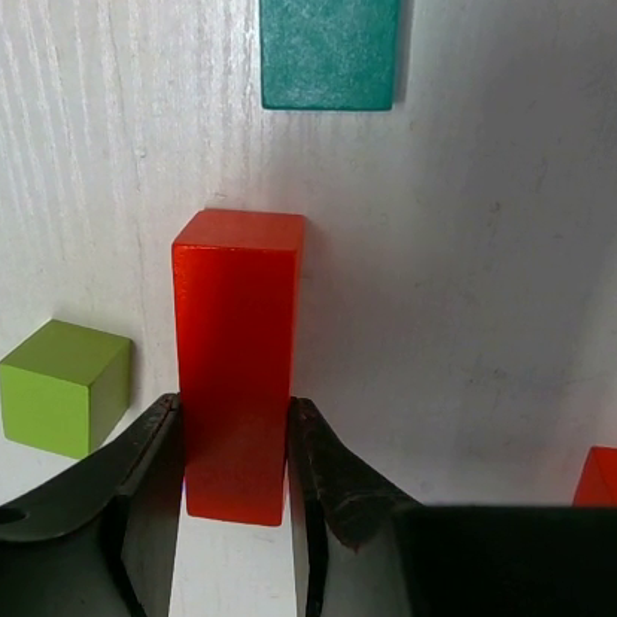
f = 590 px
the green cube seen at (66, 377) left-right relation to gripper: Left.
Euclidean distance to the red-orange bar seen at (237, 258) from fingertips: 5 cm.
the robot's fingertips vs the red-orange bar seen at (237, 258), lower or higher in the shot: Lower.
